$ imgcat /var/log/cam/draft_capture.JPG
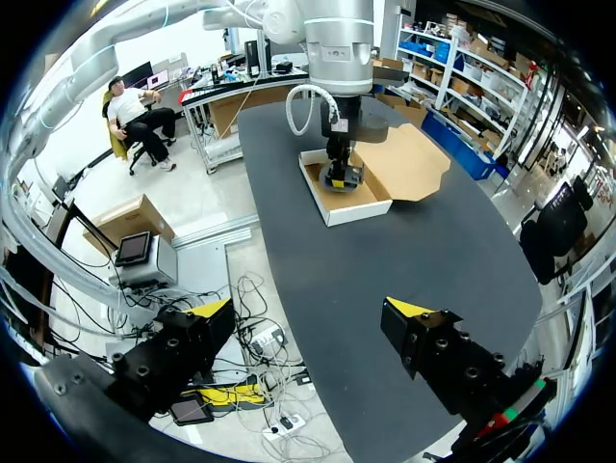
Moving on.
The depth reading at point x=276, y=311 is one hundred centimetres.
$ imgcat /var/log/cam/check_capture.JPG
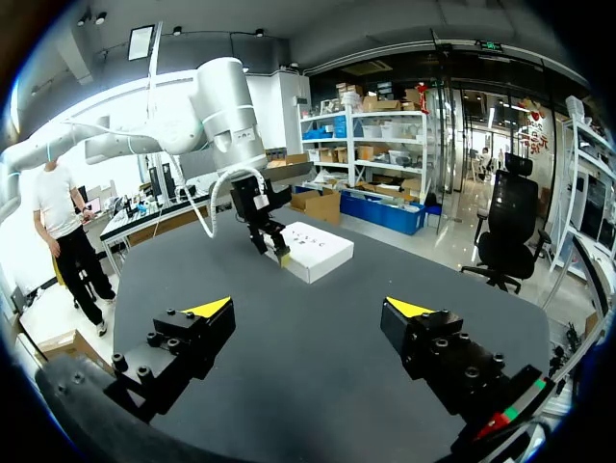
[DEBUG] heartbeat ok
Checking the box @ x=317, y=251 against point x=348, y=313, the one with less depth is point x=348, y=313.
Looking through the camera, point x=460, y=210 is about two hundred seventy centimetres away.
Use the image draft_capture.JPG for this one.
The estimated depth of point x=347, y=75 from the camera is twenty-two centimetres.
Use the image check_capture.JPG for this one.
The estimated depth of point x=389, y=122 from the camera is two hundred thirty-three centimetres.
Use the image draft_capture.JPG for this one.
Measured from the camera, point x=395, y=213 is forty-two centimetres away.
